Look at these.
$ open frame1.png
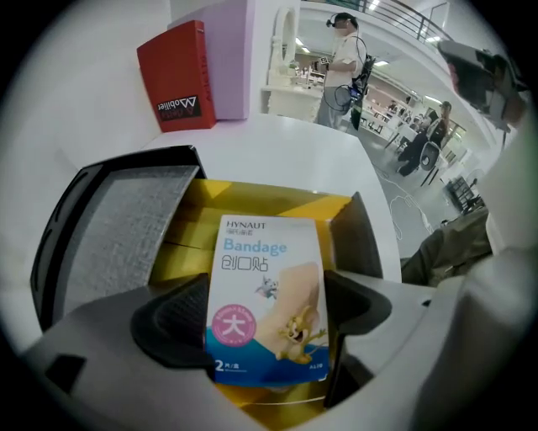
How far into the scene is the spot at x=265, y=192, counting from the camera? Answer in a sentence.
Its depth is about 114 mm.

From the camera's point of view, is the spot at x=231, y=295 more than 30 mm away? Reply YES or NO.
YES

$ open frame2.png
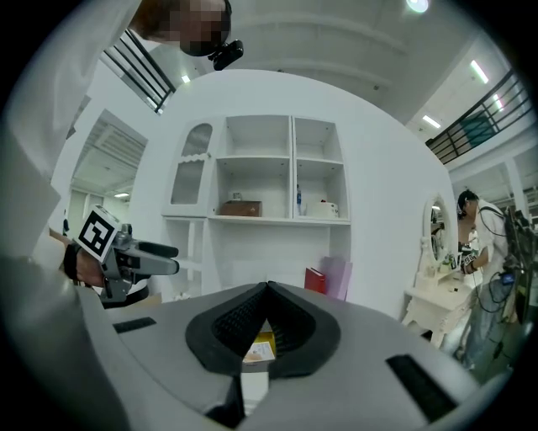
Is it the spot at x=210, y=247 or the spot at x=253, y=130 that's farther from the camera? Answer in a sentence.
It's the spot at x=253, y=130.

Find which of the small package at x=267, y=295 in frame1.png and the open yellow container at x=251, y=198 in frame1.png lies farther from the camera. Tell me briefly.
The open yellow container, by depth.

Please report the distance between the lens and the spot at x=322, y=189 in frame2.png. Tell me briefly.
Roughly 815 mm.

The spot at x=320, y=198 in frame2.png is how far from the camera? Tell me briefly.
Maybe 807 mm.

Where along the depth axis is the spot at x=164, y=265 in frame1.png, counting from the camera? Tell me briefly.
Roughly 101 mm.

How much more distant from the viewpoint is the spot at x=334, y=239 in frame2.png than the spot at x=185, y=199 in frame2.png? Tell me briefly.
134 mm.

